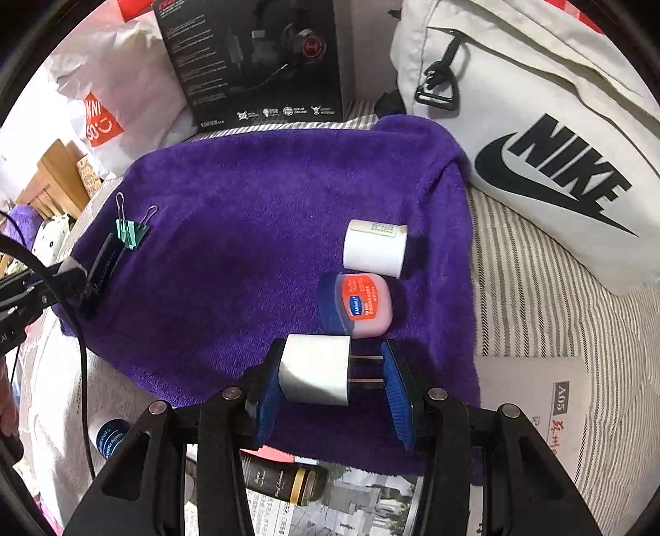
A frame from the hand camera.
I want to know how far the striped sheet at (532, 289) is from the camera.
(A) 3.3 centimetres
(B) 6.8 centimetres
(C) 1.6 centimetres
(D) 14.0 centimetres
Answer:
(D) 14.0 centimetres
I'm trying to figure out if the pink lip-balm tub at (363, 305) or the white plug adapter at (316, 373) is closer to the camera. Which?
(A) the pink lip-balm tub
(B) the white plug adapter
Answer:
(B) the white plug adapter
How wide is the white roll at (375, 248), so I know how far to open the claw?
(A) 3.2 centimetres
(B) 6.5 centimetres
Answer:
(A) 3.2 centimetres
